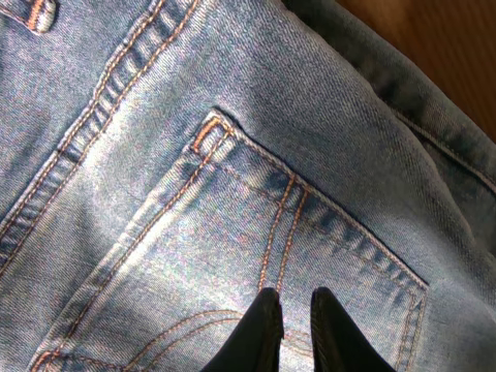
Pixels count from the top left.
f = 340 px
do the fingertips overshoot the stitched back pocket at (235, 231) when the gripper goes 0.06 meters forward? Answer in JSON.

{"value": true}

To move the stitched back pocket at (235, 231) onto the spot where the denim at (218, 153) is, which way and how far in camera left/right, up/down and forward/back? Measure in meters. Count left and up and forward as positive. Answer in JSON.

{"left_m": 0.002, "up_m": 0.026, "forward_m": -0.015}

